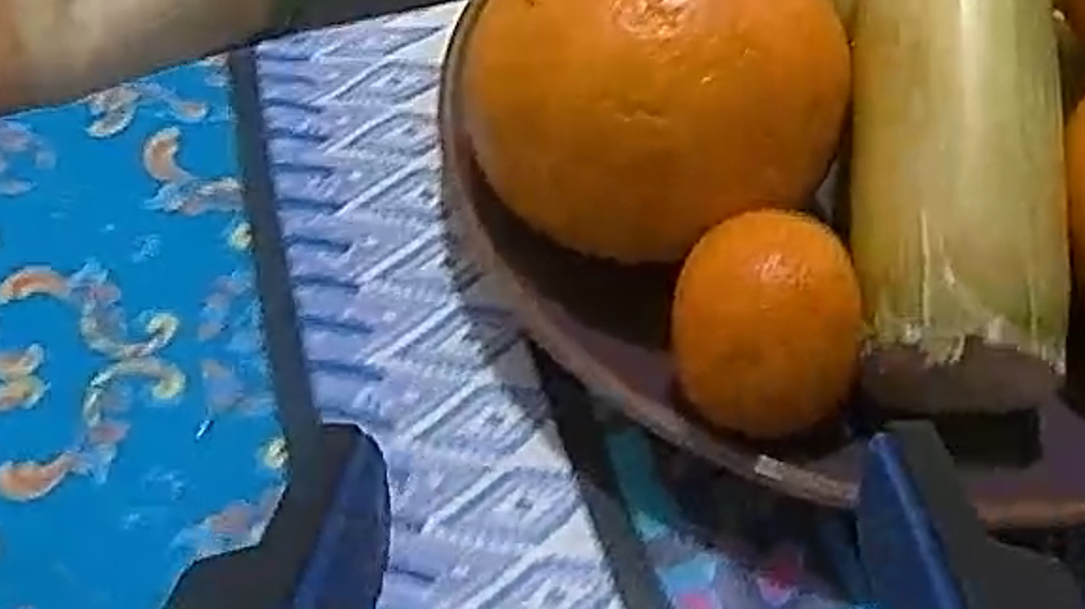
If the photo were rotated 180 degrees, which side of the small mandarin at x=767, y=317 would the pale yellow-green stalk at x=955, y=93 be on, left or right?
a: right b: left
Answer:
b: left
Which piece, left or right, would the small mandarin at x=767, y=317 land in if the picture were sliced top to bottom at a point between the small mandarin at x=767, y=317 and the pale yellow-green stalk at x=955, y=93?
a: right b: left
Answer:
b: left
